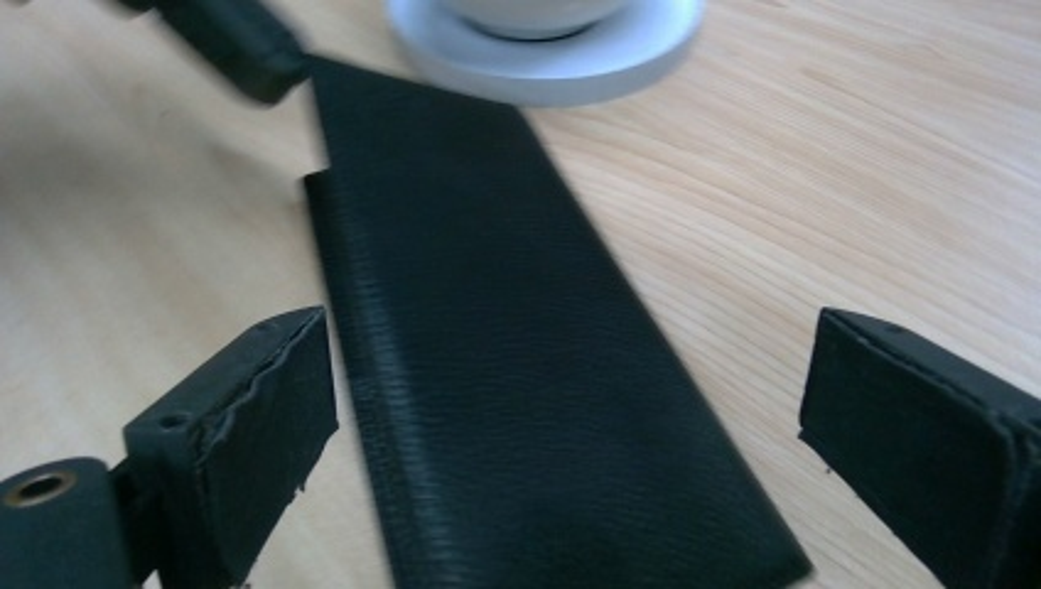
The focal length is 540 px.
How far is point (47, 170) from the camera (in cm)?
22.5
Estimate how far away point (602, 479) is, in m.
0.128
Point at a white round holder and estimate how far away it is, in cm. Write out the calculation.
Location: (590, 67)
Edge pixels: (406, 52), (683, 52)
Size in pixels = 683 - 406 = 277 px
Actual size ≈ 13.6 cm
Distance = focal length * actual size / size in pixels = 540 * 13.6 / 277 = 26.5 cm
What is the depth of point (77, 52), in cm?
27.8
